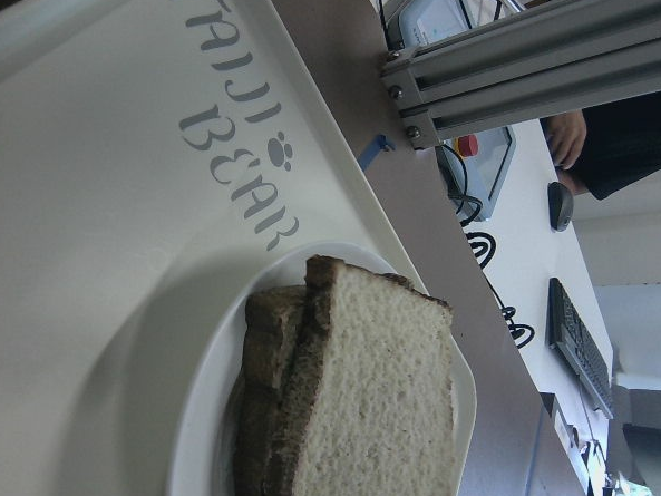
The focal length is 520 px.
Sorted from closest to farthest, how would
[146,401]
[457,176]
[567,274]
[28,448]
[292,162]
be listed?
[28,448], [146,401], [292,162], [457,176], [567,274]

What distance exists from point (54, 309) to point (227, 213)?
9.0 centimetres

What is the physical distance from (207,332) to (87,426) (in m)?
0.061

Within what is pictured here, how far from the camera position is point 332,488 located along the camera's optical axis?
0.193 m

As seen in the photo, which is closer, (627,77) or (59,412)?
(59,412)

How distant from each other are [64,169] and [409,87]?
248 millimetres

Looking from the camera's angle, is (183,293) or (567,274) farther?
(567,274)

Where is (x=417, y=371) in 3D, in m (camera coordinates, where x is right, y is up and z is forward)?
(0.040, -0.057, 0.240)

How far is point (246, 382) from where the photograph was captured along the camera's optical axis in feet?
0.699

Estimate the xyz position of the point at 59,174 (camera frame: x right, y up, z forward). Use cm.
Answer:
(-9.5, 2.6, 18.1)

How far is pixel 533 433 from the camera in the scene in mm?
558

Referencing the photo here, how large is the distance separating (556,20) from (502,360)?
0.319 m

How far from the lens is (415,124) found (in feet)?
1.246

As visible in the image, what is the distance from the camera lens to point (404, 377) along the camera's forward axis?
23.1 centimetres

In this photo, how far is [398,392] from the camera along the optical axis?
22.7 cm

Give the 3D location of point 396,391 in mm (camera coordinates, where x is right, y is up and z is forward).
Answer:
(29, -63, 226)

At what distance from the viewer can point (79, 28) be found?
0.627ft

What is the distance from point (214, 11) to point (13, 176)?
128 mm

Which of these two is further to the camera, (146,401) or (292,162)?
(292,162)

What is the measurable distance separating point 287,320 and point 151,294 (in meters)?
0.056

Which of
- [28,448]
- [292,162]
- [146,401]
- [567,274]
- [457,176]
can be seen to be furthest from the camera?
[567,274]

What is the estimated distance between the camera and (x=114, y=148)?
0.199 metres

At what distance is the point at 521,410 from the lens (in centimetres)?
53.4
